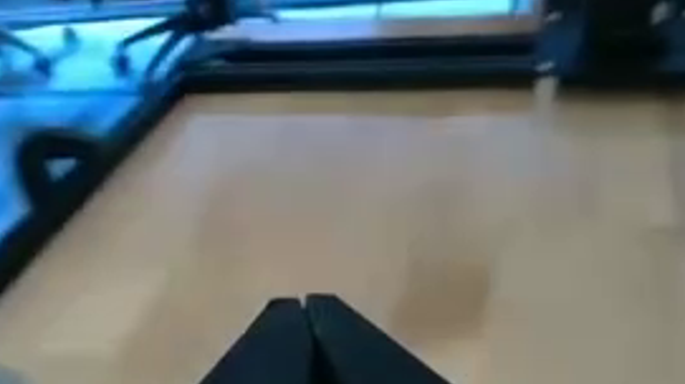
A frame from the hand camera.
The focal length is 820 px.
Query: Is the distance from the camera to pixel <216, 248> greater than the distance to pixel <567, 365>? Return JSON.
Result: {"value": true}
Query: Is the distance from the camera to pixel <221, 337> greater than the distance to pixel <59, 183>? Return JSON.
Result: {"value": false}
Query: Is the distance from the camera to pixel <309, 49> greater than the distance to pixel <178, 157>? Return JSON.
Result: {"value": true}
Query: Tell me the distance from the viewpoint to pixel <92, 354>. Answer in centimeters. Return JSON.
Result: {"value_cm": 45.5}
